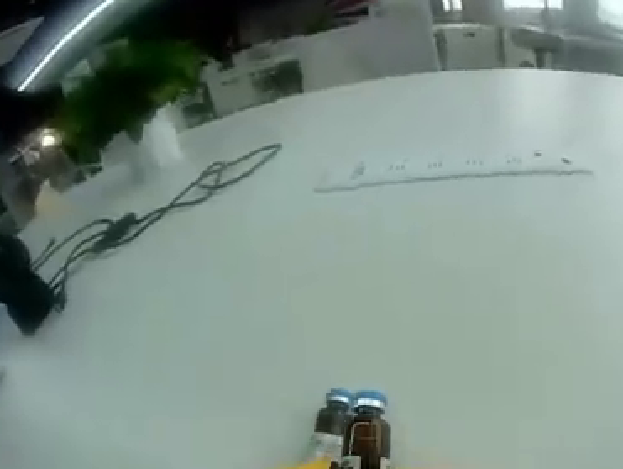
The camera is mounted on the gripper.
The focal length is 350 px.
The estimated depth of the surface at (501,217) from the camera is 10in.
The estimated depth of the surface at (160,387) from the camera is 9in.
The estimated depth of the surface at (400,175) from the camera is 14in.
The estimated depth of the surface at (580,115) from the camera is 16in.
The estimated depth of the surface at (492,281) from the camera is 8in.
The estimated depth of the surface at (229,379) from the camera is 8in.
